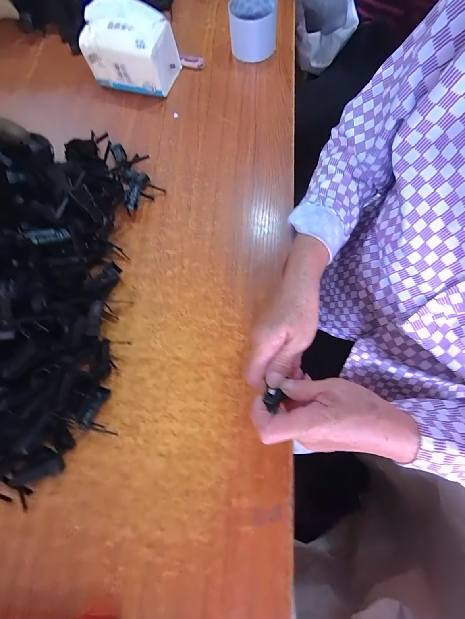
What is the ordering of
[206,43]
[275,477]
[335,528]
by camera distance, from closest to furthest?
[275,477] → [206,43] → [335,528]

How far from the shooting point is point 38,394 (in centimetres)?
31.8

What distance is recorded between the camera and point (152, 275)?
38.1 cm

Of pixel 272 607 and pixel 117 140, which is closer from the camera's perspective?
pixel 272 607

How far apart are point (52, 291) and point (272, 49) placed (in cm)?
57.3

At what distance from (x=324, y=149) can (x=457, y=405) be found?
0.325 m

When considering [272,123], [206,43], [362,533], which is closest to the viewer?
[272,123]

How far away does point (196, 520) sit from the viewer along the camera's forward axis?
30.3cm

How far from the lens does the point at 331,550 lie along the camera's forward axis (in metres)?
0.603

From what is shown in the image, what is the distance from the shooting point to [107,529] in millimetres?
309

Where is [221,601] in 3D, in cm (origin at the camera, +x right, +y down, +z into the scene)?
(-1.0, 29.6, 28.0)

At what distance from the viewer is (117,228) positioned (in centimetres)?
40.4

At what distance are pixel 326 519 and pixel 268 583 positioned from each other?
504mm

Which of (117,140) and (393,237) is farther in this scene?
(117,140)

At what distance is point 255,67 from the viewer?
46.1cm

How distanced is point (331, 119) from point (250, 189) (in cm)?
43.0

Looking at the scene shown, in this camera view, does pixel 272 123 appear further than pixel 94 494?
Yes

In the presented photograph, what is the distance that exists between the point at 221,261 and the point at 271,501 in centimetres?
30.3

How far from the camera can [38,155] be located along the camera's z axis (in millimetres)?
384

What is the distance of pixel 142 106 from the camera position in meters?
0.463

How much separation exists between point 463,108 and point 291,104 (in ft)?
1.078

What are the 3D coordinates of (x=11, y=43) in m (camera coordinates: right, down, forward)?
(-0.455, -0.554, 0.540)

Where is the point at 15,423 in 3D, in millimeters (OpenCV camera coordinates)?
(-233, 121, 300)
